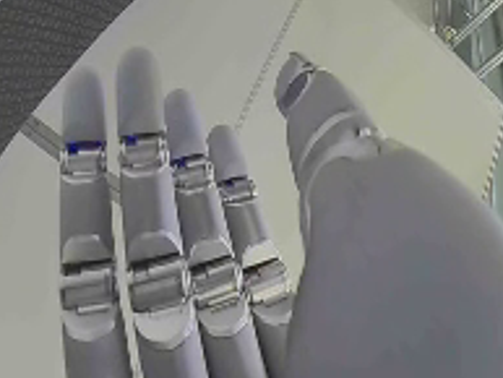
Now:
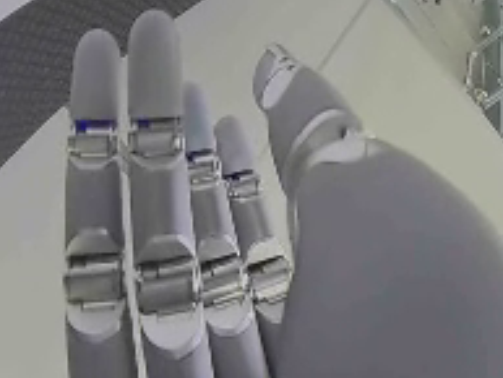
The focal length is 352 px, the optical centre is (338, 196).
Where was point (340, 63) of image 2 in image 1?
[300, 30]
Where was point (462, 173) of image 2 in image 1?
[438, 115]
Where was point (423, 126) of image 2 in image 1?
[393, 75]
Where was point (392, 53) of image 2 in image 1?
[352, 6]
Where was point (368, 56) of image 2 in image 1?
[328, 14]
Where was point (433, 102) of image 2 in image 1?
[401, 49]
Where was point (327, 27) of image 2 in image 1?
out of view
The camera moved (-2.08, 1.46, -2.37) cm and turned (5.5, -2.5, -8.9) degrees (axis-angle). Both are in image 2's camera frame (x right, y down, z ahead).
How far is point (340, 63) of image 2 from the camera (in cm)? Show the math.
Match in image 1: (300, 30)
Lens distortion: too large to triangulate
Depth by eye ≈ 109.7 cm
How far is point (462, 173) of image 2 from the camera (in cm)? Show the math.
Match in image 1: (438, 115)
Lens distortion: too large to triangulate
Depth by eye ≈ 123.5 cm
